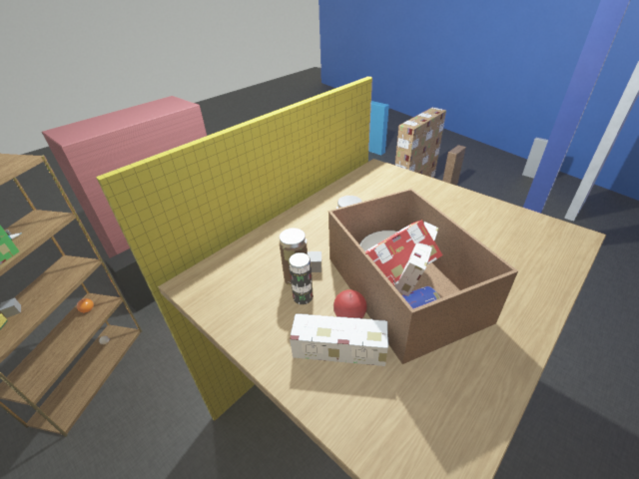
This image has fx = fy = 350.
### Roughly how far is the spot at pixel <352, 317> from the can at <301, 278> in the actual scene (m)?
0.151

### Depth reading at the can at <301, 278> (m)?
0.844

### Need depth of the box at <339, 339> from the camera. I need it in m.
0.738

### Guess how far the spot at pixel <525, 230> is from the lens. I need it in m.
1.112

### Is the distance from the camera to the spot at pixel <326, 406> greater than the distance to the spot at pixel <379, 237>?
No

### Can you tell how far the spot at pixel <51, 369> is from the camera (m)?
1.429

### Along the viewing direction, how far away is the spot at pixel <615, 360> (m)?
1.651

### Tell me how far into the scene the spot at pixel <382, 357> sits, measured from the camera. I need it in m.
0.742

